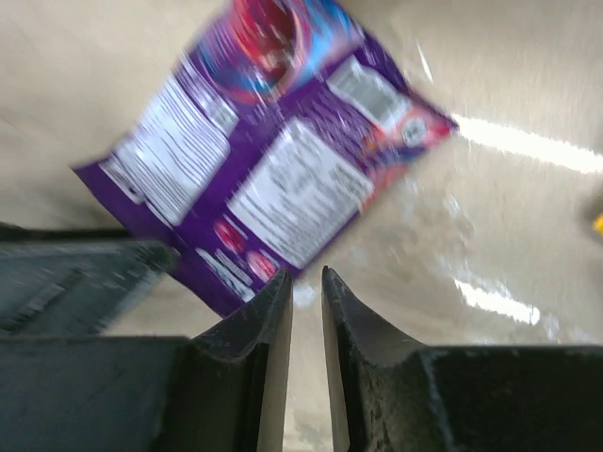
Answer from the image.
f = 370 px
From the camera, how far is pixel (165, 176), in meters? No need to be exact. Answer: Approx. 0.20m
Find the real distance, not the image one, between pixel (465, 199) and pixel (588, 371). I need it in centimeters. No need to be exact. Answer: Approx. 17cm
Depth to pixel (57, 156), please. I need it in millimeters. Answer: Approx. 241mm
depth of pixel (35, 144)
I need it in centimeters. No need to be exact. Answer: Approx. 24cm
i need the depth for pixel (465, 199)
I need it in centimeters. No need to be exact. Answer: Approx. 19cm
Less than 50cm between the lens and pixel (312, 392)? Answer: Yes
